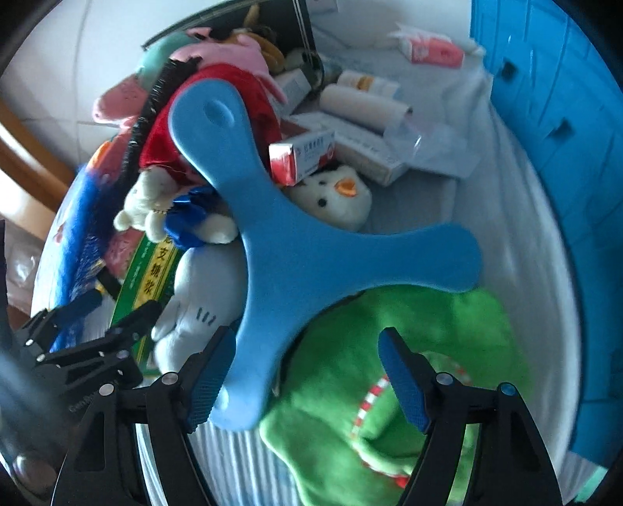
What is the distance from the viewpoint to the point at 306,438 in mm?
143

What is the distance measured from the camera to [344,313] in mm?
167

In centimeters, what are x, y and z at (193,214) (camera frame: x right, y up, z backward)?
(-6.9, 3.1, -13.1)

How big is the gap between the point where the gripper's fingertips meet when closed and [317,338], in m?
0.038

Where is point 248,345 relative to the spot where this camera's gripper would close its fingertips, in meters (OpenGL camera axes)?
(-0.037, -0.013, -0.010)

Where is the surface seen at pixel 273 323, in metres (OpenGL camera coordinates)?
(-0.020, -0.034, -0.137)

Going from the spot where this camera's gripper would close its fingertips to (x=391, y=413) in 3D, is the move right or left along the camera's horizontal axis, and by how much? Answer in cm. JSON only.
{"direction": "right", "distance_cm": 5.2}

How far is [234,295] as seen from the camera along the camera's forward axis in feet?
0.501

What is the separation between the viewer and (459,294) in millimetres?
154

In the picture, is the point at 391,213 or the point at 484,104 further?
the point at 484,104

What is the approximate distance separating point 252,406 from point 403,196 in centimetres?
21.1

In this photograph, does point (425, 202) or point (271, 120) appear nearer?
point (271, 120)

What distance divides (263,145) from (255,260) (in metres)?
0.082

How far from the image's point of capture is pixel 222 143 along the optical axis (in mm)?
126

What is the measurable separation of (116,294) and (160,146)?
13.8 centimetres

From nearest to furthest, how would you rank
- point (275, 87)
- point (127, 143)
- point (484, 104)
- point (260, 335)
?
point (260, 335) < point (275, 87) < point (127, 143) < point (484, 104)

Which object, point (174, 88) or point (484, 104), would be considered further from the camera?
point (484, 104)

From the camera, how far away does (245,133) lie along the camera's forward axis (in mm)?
129

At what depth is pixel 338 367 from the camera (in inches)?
6.04

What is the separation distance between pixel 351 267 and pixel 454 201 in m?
0.137

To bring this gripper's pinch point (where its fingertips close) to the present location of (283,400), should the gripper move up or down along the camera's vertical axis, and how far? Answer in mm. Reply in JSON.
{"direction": "down", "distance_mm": 61}

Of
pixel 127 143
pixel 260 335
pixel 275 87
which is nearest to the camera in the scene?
pixel 260 335

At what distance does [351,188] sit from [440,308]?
0.106 metres

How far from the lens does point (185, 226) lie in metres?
0.129

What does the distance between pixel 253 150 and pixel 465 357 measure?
0.201 m

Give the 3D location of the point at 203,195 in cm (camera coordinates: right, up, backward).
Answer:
(-6.6, 4.4, -13.6)

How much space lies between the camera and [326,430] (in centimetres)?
14.3
